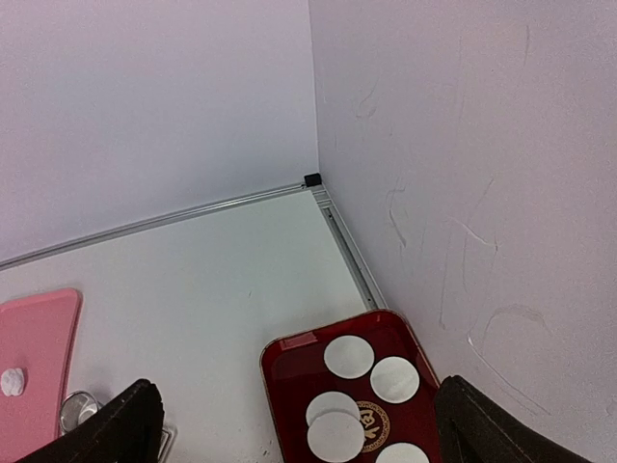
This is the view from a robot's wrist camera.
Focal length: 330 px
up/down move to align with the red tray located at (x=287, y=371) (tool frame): Down 20.0 centimeters.
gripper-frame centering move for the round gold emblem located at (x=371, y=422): Right 6.8 centimeters / down 21.0 centimeters.
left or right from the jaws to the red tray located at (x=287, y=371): Left.
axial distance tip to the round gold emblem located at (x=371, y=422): 11.4 centimeters.
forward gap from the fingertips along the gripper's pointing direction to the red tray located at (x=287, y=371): 17.6 centimeters.
